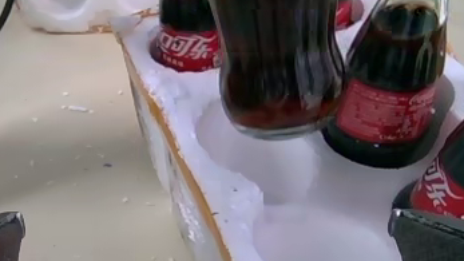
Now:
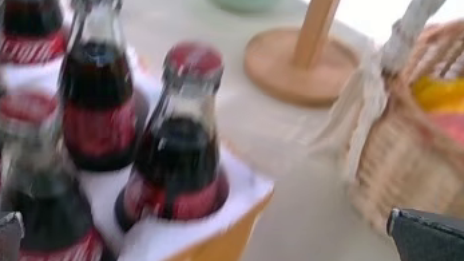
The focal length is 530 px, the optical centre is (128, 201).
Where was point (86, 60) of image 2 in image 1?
[389, 30]
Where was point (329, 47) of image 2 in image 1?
out of view
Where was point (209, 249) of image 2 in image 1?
out of view
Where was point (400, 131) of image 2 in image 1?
out of view
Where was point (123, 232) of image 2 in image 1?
hidden
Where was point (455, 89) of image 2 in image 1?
out of view
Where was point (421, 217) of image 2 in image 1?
on the gripper
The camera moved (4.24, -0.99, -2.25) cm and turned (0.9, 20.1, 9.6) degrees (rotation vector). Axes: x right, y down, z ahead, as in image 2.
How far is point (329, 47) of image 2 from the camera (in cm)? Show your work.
Same point in image 1: out of view, so can't triangulate
Depth ~ 58.6 cm
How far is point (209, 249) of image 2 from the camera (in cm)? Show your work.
Same point in image 1: out of view, so can't triangulate
Depth ~ 29.0 cm
